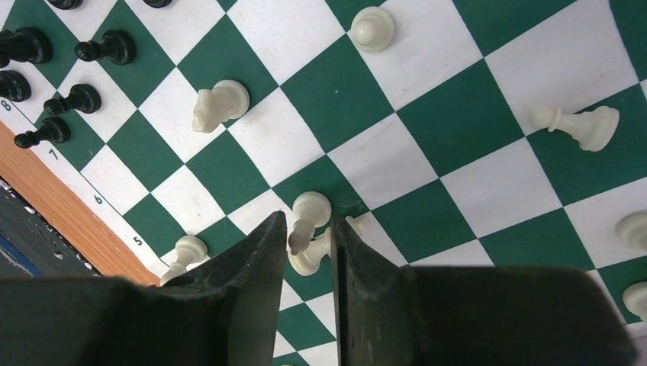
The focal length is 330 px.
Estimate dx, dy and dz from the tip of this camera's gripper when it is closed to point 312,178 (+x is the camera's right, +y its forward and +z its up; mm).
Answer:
(2, 14, 19)

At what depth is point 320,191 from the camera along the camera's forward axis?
0.166 metres

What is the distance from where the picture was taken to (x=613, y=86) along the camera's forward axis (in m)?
0.114

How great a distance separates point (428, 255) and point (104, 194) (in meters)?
0.201

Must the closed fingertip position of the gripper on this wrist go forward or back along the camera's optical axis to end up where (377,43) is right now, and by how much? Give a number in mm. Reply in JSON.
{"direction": "back", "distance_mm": 24}

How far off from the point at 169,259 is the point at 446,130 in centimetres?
19.3

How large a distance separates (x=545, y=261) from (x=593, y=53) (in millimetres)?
91

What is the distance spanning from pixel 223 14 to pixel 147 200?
0.405ft

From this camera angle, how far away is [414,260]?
0.171m

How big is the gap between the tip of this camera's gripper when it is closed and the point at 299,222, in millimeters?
14

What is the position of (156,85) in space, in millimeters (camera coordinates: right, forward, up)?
(-82, 163, 48)

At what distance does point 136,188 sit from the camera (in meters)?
0.199

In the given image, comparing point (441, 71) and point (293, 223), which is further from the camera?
point (293, 223)

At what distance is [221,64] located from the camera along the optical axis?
0.148 metres

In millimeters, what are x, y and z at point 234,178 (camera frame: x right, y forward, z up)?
(-46, 176, 1)

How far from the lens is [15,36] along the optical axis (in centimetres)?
15.9

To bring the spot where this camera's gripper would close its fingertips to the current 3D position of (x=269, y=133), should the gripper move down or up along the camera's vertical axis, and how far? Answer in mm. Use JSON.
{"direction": "up", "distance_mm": 41}

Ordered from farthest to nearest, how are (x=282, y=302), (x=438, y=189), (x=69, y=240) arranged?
(x=69, y=240), (x=282, y=302), (x=438, y=189)

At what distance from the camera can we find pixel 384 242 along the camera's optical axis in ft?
0.558

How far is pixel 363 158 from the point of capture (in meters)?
0.152

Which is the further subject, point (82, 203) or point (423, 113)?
point (82, 203)

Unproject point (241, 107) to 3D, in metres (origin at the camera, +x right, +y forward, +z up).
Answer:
(-0.036, 0.150, 0.034)

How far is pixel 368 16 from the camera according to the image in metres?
0.123

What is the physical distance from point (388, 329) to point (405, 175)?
0.410 feet

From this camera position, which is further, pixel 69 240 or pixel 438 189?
pixel 69 240

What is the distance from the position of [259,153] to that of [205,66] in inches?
1.86

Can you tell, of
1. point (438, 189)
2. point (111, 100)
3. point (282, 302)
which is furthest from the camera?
point (282, 302)
